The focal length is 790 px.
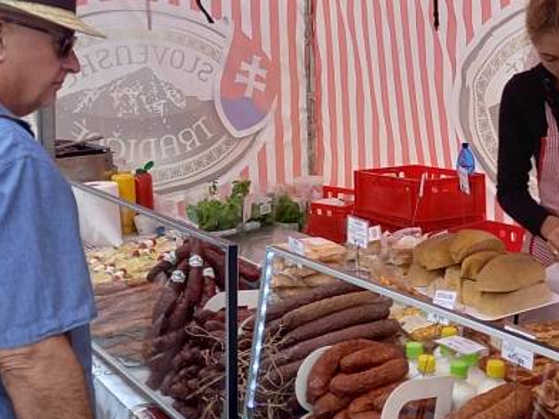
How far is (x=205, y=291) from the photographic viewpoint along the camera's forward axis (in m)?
2.79

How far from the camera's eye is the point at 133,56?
767cm

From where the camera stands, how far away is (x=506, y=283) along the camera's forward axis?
284cm

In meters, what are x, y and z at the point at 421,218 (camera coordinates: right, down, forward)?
(0.88, 0.06, 4.89)

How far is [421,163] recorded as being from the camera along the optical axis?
7.38m

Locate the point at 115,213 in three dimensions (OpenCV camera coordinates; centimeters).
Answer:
(-83, 1, 420)

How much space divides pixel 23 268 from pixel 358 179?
3.87m

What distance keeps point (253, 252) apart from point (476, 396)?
3485mm

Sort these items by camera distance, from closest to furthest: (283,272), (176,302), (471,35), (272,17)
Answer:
(283,272) → (176,302) → (471,35) → (272,17)

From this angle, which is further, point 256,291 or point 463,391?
point 256,291

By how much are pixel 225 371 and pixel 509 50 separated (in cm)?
457

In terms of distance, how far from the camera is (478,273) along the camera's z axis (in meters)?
2.98

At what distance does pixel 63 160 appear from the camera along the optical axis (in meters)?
6.45

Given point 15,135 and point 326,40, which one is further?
point 326,40

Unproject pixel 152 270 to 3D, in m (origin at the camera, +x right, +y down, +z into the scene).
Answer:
(-0.51, 0.24, 3.31)

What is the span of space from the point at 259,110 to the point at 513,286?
5.74 metres

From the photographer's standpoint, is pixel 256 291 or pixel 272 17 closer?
pixel 256 291

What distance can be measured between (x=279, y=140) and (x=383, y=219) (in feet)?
11.5

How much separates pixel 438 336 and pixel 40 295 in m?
0.99

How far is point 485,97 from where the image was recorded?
6455 mm

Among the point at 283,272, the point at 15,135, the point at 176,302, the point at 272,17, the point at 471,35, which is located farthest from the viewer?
the point at 272,17

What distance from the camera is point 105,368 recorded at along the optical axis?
3.40m

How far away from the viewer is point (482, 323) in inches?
67.8
